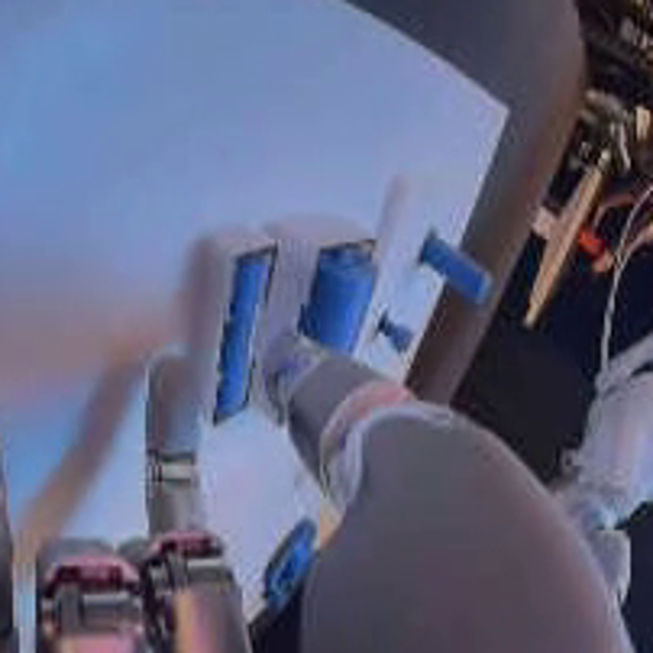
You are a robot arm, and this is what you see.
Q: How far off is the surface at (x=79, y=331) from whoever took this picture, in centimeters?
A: Looks like 10.4 cm.
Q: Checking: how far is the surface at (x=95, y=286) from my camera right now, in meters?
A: The depth is 0.104 m.
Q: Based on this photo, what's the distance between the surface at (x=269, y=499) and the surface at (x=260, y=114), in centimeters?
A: About 19.2 cm, straight-line.
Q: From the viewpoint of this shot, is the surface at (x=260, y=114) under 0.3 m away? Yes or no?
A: yes
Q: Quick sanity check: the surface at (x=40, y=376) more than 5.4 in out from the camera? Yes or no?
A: no
